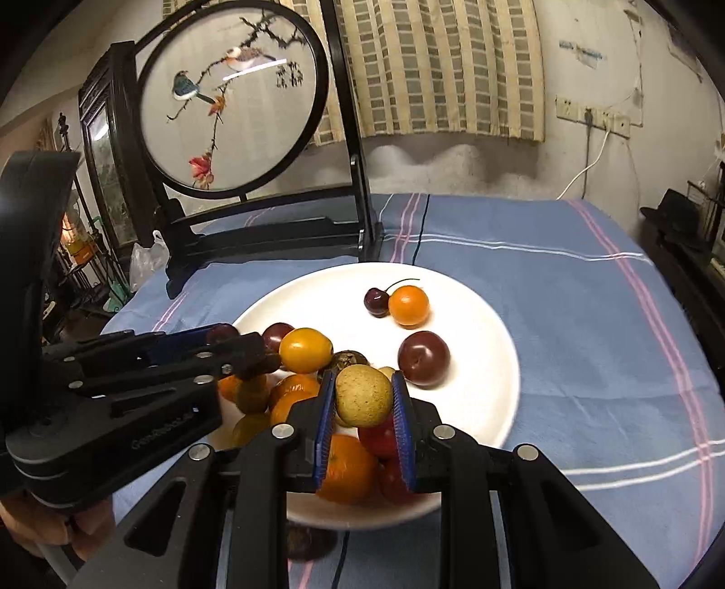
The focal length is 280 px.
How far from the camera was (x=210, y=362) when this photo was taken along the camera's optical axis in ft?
0.350

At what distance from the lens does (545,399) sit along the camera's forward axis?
0.184 metres

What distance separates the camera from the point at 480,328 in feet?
0.733

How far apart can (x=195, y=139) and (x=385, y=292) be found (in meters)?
0.333

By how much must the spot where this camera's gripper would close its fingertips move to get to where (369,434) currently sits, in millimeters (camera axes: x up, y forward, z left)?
(-32, 12, -2)

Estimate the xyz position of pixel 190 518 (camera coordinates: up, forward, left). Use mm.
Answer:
(-47, 40, 39)

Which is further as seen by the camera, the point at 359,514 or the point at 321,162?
the point at 321,162

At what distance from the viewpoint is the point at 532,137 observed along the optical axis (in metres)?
0.599

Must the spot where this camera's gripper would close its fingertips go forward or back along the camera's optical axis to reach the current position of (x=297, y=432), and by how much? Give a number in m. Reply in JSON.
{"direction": "back", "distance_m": 0.052}

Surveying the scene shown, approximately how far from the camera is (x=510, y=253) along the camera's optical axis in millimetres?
339

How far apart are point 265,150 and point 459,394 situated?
0.352m

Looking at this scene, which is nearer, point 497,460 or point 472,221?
point 497,460

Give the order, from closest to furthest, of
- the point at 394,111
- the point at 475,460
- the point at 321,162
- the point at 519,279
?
the point at 475,460, the point at 519,279, the point at 394,111, the point at 321,162

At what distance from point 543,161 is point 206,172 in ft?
3.286

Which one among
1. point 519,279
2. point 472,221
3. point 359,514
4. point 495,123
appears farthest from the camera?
point 495,123

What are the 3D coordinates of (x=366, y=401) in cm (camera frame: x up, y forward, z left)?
(-3.6, 10.4, -0.1)

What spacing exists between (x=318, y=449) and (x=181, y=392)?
0.048 meters

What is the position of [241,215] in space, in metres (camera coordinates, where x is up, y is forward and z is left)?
(0.214, 0.575, 0.283)

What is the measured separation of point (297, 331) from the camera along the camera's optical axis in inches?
8.09

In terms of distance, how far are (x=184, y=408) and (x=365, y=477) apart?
0.351 feet

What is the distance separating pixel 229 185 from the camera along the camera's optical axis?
33.0 centimetres

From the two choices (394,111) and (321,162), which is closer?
(394,111)

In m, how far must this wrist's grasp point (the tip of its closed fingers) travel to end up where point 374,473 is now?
0.058

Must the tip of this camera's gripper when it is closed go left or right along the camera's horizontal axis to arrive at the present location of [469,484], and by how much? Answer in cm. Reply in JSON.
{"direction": "right", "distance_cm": 2.5}

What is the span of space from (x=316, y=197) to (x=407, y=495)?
325mm

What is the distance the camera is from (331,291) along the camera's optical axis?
0.987ft

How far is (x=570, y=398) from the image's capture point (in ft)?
0.581
